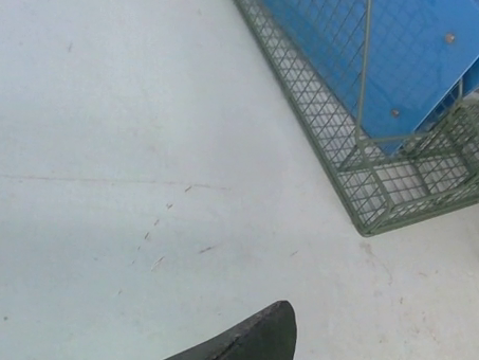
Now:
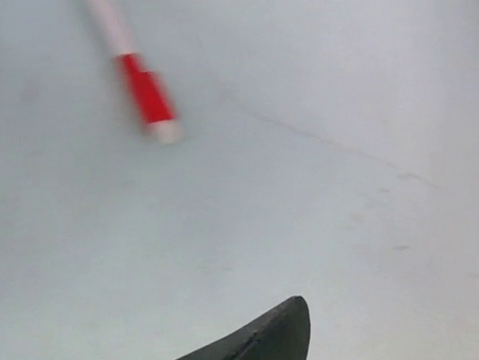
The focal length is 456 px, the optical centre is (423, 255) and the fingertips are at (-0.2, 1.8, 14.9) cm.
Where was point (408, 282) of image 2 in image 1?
[223, 277]
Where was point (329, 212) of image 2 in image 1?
[112, 238]
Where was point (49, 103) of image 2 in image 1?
out of view
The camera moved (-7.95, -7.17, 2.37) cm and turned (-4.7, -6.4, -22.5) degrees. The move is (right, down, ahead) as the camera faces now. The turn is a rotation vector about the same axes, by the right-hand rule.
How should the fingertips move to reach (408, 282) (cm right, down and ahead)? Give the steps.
Match in image 1: (223, 277)
Lens distortion: small
With the camera's turn undone = (223, 277) rotated by (4.7, 6.4, 22.5) degrees = (293, 174)
Shift in x = 293 - 408 = -115 px
Pixels from centre = 293 - 423 = -130 px
Depth = (focal length * move right - pixels from centre * move ahead) / shift = (456 * (-7.95) - (-130) * 2.37) / (-115) = (-3625.2 - (-308.1)) / (-115) = -3317.1 / (-115) = 28.8 cm
Right of the camera = (x - centre x) * depth / focal length = (408 - 423) * 28.8 / 456 = -0.9 cm
Down from the camera = (y - centre y) * depth / focal length = (282 - 255) * 28.8 / 456 = 1.7 cm
Offset = (right, down, depth) - fingertips = (-0.9, 1.7, 28.8) - (-0.2, 1.8, 14.9) = (-0.7, -0.1, 13.9) cm
Between the fingers? no
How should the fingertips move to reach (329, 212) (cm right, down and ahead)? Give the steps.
Match in image 1: (112, 238)
Lens distortion: small
With the camera's turn undone = (112, 238) rotated by (4.7, 6.4, 22.5) degrees = (211, 101)
Shift in x = 211 - 329 = -118 px
Pixels from centre = 211 - 423 = -212 px
Depth = (focal length * move right - pixels from centre * move ahead) / shift = (456 * (-7.95) - (-212) * 2.37) / (-118) = (-3625.2 - (-502.44)) / (-118) = -3122.76 / (-118) = 26.5 cm
Right of the camera = (x - centre x) * depth / focal length = (329 - 423) * 26.5 / 456 = -5.5 cm
Down from the camera = (y - centre y) * depth / focal length = (212 - 255) * 26.5 / 456 = -2.5 cm
Offset = (right, down, depth) - fingertips = (-5.5, -2.5, 26.5) - (-0.2, 1.8, 14.9) = (-5.3, -4.3, 11.6) cm
Between the fingers? no
